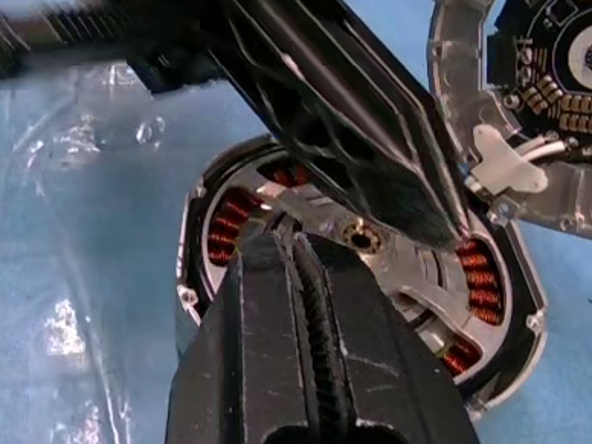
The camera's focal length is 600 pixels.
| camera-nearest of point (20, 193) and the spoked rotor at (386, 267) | the spoked rotor at (386, 267) |
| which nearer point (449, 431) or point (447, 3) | point (449, 431) |
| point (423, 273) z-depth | 15.7 cm |
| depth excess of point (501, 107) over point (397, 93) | 4.6 cm |
